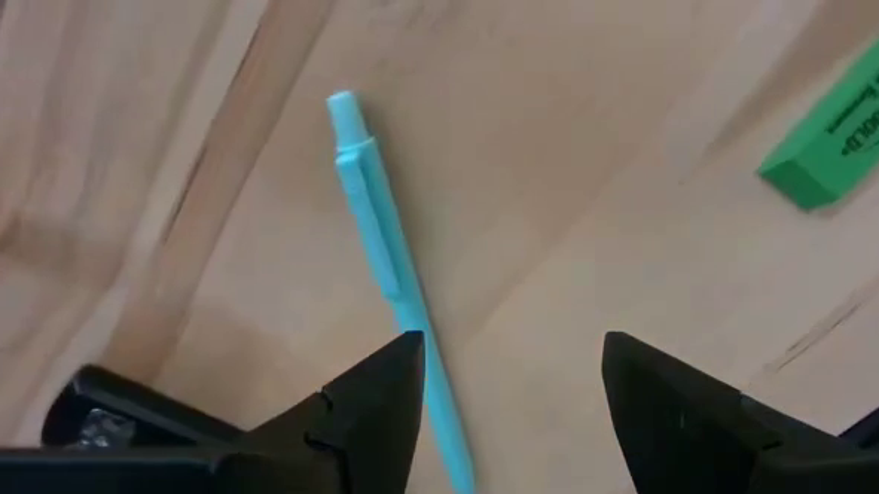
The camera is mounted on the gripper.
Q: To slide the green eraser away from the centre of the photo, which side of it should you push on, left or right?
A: left
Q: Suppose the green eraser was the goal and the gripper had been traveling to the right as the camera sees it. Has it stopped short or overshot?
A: stopped short
